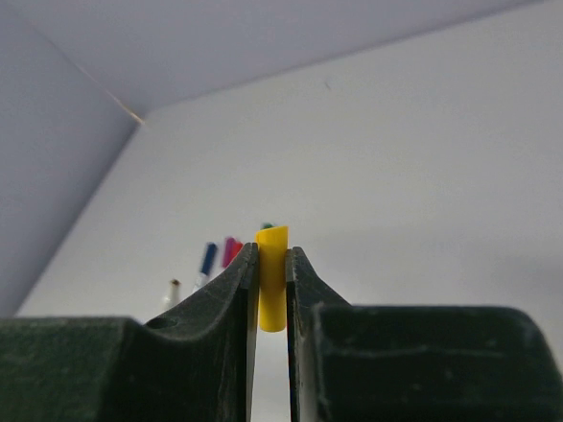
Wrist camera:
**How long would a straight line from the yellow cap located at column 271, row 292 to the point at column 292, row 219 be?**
Around 11.5 inches.

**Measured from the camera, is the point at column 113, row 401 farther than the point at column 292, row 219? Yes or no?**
no

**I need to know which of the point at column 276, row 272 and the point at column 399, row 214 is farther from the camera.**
The point at column 399, row 214 is deeper.

